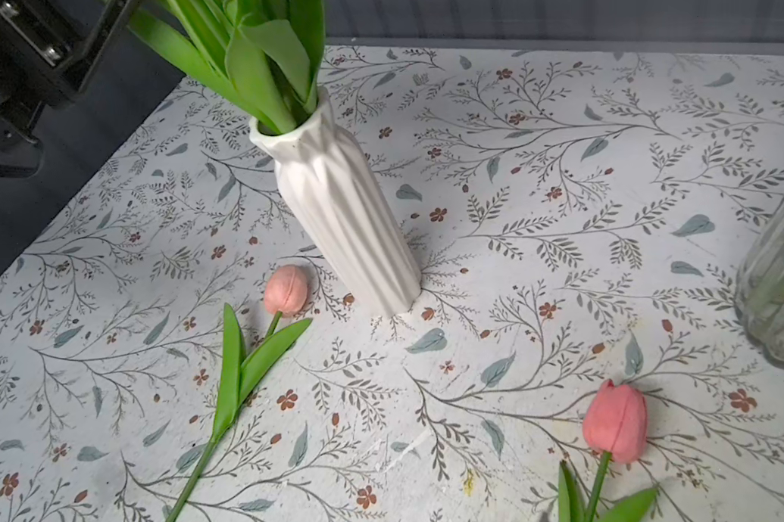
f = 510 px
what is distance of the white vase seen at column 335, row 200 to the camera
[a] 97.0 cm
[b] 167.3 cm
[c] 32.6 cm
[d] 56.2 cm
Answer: c
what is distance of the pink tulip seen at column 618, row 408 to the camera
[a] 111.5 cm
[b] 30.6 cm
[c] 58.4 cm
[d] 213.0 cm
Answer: b
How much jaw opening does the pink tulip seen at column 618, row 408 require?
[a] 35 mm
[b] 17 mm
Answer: a
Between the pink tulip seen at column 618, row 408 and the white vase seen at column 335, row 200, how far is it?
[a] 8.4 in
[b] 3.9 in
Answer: a
